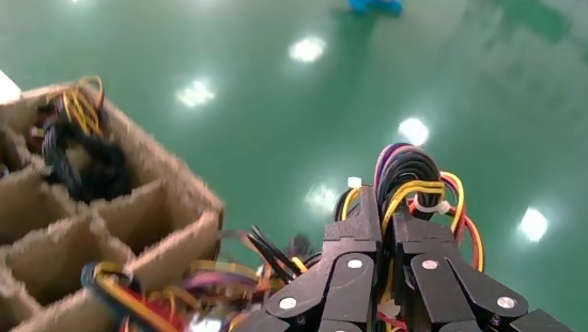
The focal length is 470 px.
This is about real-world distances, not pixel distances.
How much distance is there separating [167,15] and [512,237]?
6.665ft

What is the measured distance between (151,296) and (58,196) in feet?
0.49

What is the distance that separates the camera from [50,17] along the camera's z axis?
2.26m

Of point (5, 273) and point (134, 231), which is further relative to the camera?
point (134, 231)

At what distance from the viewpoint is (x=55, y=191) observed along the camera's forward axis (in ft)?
1.70

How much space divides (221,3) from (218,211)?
8.019ft

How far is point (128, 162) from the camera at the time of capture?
58.7 centimetres

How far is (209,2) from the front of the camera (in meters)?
2.73

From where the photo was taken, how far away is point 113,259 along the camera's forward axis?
50.7cm

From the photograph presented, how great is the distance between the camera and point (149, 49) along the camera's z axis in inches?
90.34

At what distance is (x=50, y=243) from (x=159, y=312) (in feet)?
0.54

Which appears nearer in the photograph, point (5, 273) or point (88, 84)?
point (5, 273)

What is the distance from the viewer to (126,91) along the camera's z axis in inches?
81.50

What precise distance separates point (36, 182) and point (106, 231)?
0.10 meters

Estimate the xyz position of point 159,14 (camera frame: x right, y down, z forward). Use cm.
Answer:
(-66.4, -76.0, 251.1)

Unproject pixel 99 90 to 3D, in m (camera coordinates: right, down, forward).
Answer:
(-0.229, -0.089, 0.598)

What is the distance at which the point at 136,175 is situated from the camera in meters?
0.58

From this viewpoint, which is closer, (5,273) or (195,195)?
(5,273)

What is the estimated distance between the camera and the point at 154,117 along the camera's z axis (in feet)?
6.57

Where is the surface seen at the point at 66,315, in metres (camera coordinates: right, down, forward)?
(-0.192, 0.129, 0.414)

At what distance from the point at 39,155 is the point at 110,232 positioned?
12.5 cm
